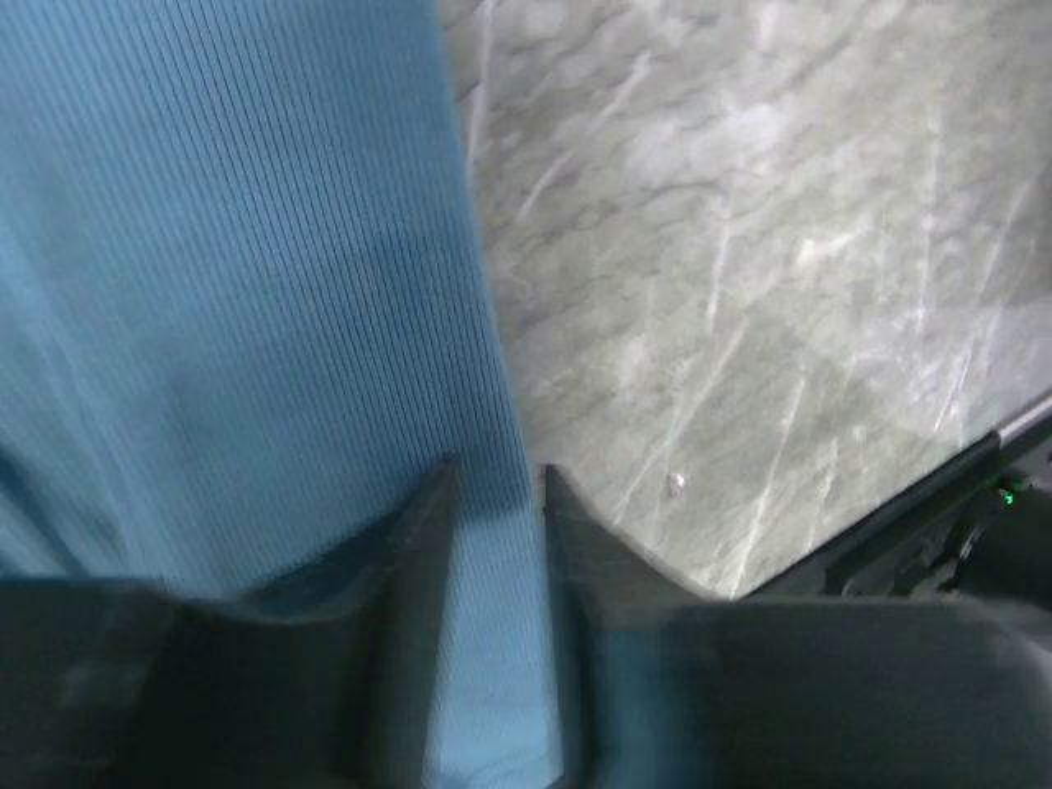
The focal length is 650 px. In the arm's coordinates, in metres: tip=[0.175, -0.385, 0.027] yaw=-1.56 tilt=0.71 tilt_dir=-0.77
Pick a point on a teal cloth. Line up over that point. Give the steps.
Teal cloth: at (250, 341)
Spot straight below the gripper: (481, 460)
Offset right in the image ~ -0.048 m
Offset up in the image ~ 0.037 m
Image right, in the arm's axes = (cos(yaw), sin(yaw)) = (cos(-1.56), sin(-1.56)) = (0.011, -1.000)
Image up, in the arm's axes = (-sin(yaw), cos(yaw)) = (1.000, 0.011)
Move = offset right * image right + offset up * image up = -0.048 * (0.011, -1.000) + 0.037 * (1.000, 0.011) = (0.036, 0.048) m
New position = tip + move = (0.175, -0.385) + (0.036, 0.048) = (0.211, -0.337) m
Length of the move = sqrt(0.036**2 + 0.048**2) = 0.060 m
Lined up already (within 0.02 m)? 0.060 >= 0.02, so no
